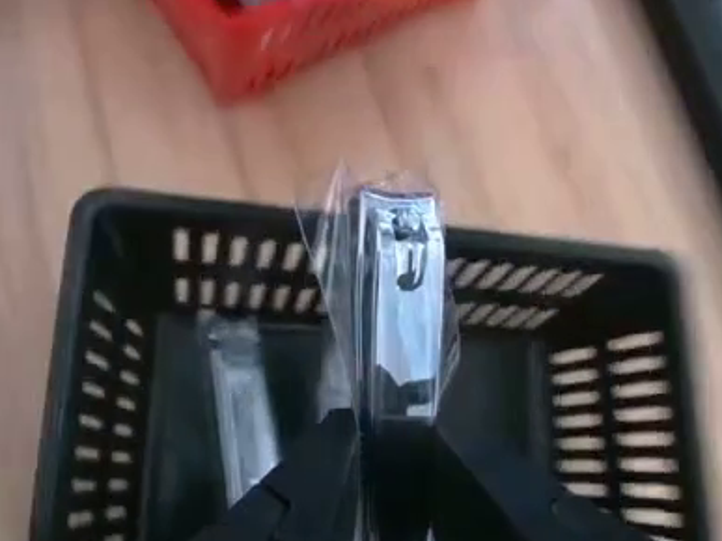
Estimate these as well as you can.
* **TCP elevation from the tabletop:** 3.0 inches
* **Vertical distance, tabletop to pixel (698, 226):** 0.0 inches
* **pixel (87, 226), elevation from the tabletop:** 2.2 inches
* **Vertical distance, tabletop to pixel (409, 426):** 3.5 inches
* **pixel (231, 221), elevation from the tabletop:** 2.0 inches
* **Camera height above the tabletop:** 7.1 inches
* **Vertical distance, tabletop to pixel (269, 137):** 0.0 inches
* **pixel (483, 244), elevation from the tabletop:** 2.0 inches
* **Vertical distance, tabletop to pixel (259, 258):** 1.5 inches
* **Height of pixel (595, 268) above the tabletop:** 1.8 inches
